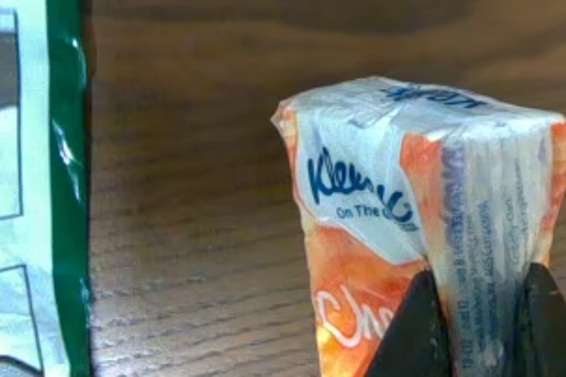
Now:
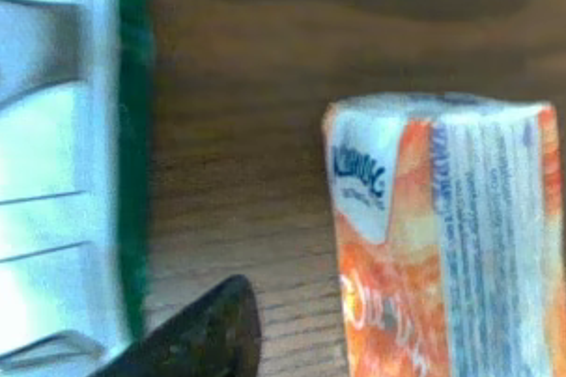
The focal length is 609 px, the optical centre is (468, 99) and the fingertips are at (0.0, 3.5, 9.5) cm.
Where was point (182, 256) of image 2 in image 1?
[122, 274]
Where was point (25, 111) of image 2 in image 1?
out of view
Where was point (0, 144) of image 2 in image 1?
out of view
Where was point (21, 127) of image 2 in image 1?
out of view
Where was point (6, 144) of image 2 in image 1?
out of view
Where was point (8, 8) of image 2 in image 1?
out of view
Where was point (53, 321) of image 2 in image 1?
out of view
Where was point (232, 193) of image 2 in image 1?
[175, 210]
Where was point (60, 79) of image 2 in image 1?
out of view
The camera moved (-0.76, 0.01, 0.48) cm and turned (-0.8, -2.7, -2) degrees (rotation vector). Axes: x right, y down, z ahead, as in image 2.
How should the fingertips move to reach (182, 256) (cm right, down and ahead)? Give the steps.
Match in image 1: (122, 274)
Lens distortion: small
With the camera's turn undone = (122, 274) rotated by (0.8, 2.7, 2) degrees = (155, 249)
Parallax in x = 155 - 182 = -27 px
Pixels from centre = 155 - 468 = -313 px
Depth = (focal length * move right - pixels from centre * move ahead) / parallax = (609 * (-0.76) - (-313) * 0.48) / (-27) = (-462.84 - (-150.24)) / (-27) = -312.6 / (-27) = 11.6 cm
Right of the camera = (x - centre x) * depth / focal length = (182 - 468) * 11.6 / 609 = -5.4 cm
Down from the camera = (y - centre y) * depth / focal length = (256 - 99) * 11.6 / 609 = 3.0 cm
Offset = (right, down, depth) - fingertips = (-5.4, 3.0, 11.6) - (0.0, 3.5, 9.5) = (-5.4, -0.5, 2.1) cm
Between the fingers? no
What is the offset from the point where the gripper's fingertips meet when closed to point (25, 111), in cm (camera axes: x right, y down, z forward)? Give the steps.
Match in image 1: out of view, so can't triangulate
Depth ~ 9.9 cm
Right of the camera ~ -7.4 cm
Down from the camera ~ 0.2 cm
Offset = (right, down, depth) - fingertips = (-7.4, 0.2, 9.9) - (0.0, 3.5, 9.5) = (-7.4, -3.3, 0.4) cm
Between the fingers? no
